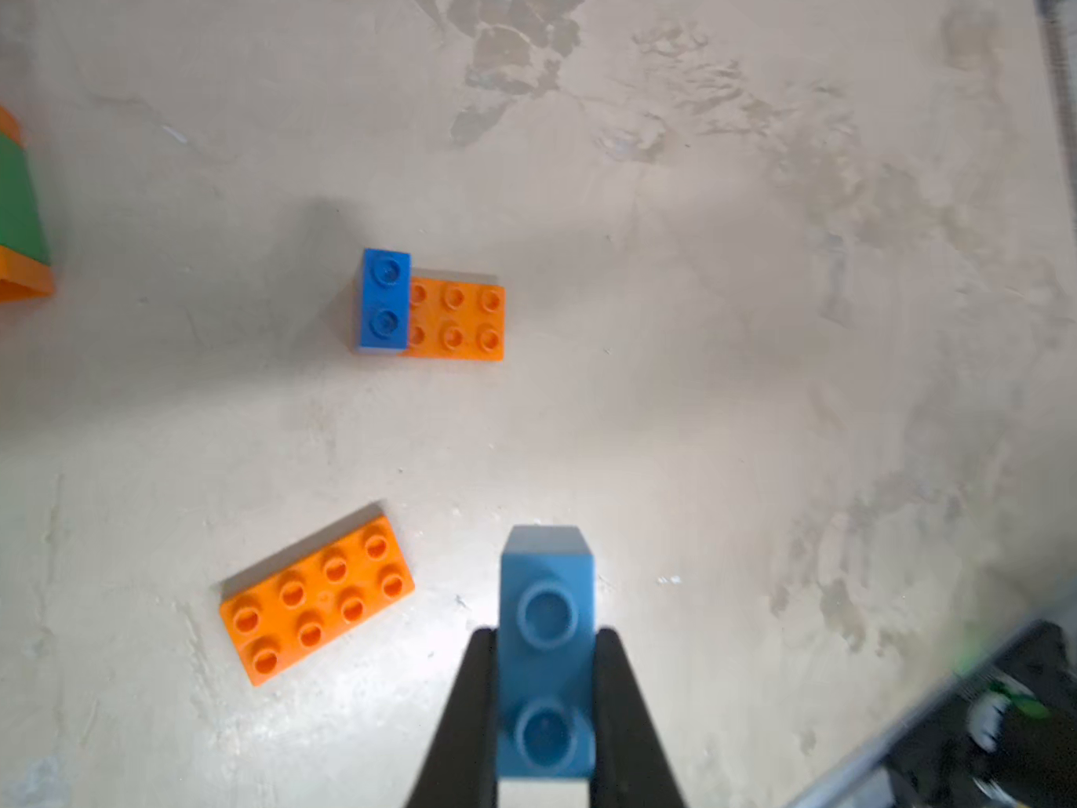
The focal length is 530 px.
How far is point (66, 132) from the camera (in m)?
0.186
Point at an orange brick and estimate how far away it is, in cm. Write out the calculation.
Position in the image: (335, 587)
Edge pixels: (298, 562), (338, 636)
Size in the image = sqrt((338 - 298)**2 + (636 - 562)**2) = 84 px
Actual size ~ 3.1 cm
Distance from the camera = focal length * actual size / size in the image = 530 * 3.1 / 84 = 19.6 cm
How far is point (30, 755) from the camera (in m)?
0.174
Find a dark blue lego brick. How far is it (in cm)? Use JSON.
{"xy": [387, 267], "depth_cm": 19.0}
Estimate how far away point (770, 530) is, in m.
0.304
